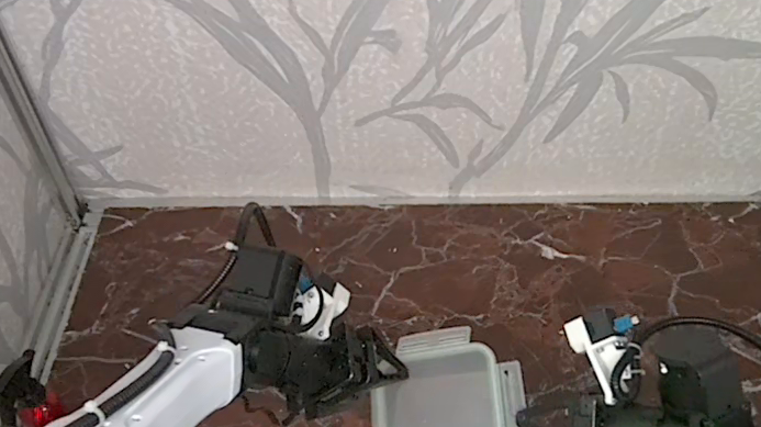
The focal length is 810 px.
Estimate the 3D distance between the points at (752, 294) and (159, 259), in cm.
83.8
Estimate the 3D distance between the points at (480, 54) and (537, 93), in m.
0.105
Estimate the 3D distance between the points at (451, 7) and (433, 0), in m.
0.026
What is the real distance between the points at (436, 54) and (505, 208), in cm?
26.9
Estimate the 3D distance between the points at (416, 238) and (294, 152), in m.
0.222
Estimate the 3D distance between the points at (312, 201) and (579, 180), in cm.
41.5
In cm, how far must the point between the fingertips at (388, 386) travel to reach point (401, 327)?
20.6
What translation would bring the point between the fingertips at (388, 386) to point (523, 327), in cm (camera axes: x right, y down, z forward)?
17.3, -5.2, 19.8
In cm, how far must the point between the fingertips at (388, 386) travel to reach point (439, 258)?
32.0
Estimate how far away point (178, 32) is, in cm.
104.6
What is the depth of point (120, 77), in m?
1.096
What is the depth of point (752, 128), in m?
1.182
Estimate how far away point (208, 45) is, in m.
1.063
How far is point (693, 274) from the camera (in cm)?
115.0
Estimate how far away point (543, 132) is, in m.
1.180
